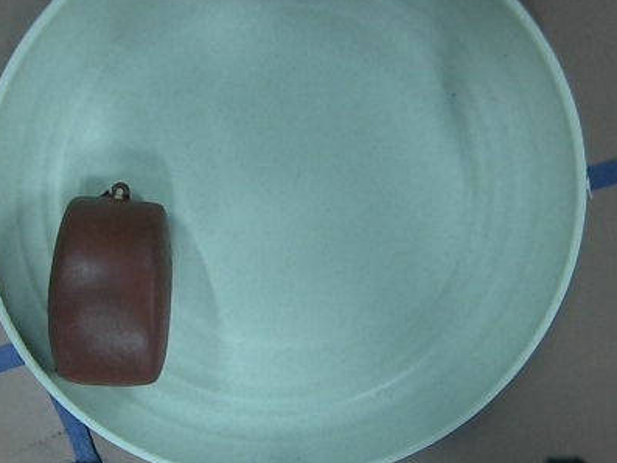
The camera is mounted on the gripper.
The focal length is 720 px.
How far is the surface at (27, 137) from where the picture was taken? Use a full sentence.
The surface at (27, 137) is at a depth of 226 mm.
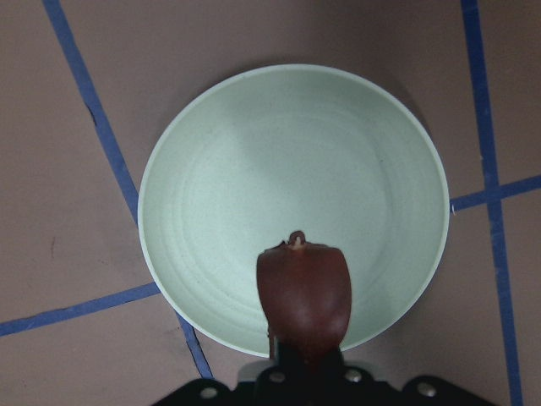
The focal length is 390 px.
How far is the surface at (173, 183) from where the picture was taken? Use a full sentence.
The surface at (173, 183) is at a depth of 258 mm.
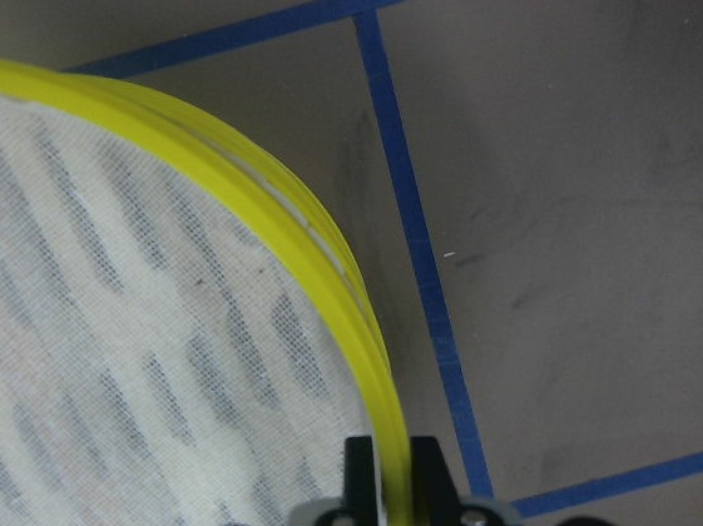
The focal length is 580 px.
How far is the surface at (310, 291) from where the picture was taken? Use a full sentence.
The surface at (310, 291) is at a depth of 130 mm.
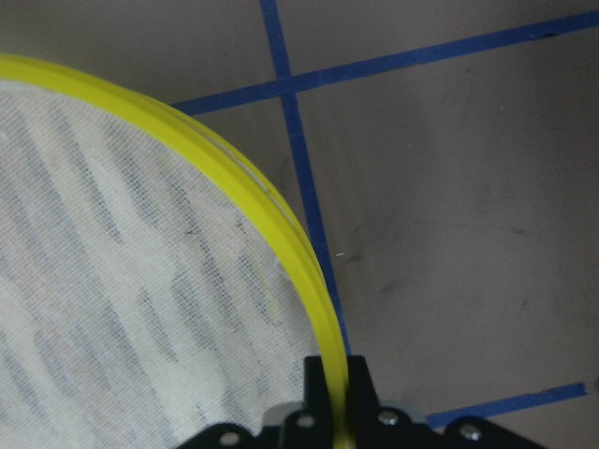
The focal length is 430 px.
How far is the surface at (586, 82) from where the picture was taken? Use a full sentence.
The surface at (586, 82) is at a depth of 274 mm.
